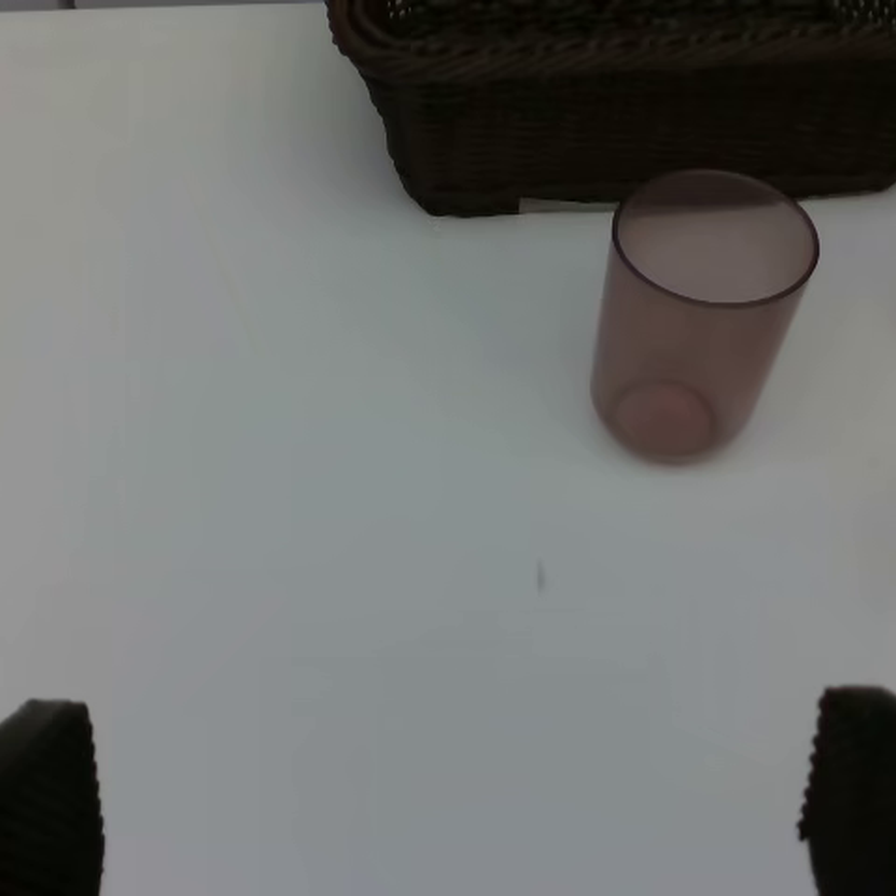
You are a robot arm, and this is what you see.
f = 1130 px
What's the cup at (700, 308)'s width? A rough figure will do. 7 cm
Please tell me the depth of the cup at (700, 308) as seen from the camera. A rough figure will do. 37 cm
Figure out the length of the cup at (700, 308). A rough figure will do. 11 cm
